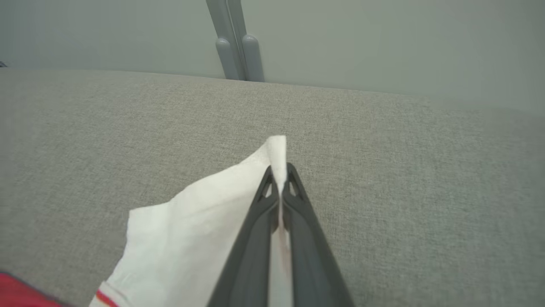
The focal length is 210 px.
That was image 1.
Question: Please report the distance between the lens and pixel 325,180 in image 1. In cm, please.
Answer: 17.8 cm

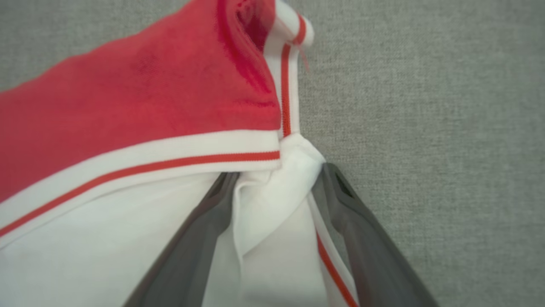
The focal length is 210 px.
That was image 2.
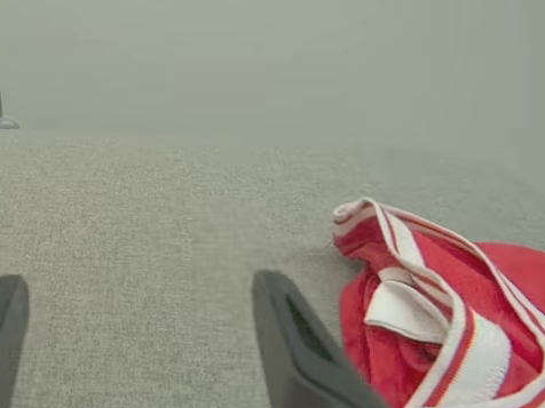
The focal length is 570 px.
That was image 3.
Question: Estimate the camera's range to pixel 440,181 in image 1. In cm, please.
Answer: 17.7 cm

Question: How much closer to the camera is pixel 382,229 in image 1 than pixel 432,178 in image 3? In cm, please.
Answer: 29.9 cm

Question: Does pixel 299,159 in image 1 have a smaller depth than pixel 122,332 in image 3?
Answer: yes

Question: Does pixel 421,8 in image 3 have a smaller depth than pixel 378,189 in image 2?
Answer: no

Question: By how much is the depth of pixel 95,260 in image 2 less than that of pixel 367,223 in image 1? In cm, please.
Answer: 6.1 cm

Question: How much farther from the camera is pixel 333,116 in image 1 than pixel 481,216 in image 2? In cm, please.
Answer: 13.5 cm

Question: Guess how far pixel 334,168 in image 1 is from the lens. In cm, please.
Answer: 18.4 cm

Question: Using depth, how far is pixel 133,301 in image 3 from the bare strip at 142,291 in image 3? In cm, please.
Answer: 0.8 cm

